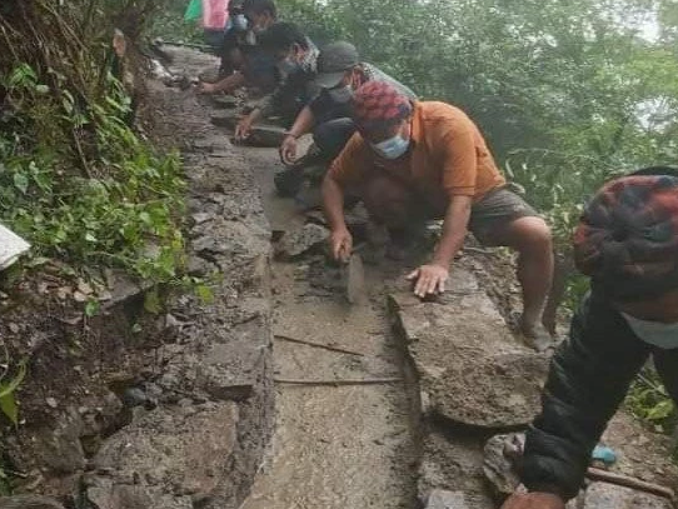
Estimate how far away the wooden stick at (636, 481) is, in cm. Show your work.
Edges: (587, 471), (674, 494)
Real size ≈ 35.6 cm
Apparent size = √((674 − 587)² + (494 − 471)²) = 90 px
Focal length ≈ 690 px
Distance from the camera = focal length × real size ÷ apparent size = 690 × 35.6 ÷ 90 = 272.9 cm
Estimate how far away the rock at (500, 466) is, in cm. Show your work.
Edges: (508, 433), (502, 500)
Real size ≈ 27.1 cm
Apparent size = √((508 − 502)² + (500 − 433)²) = 67 px
Distance from the camera = focal length × real size ÷ apparent size = 690 × 27.1 ÷ 67 = 279.1 cm
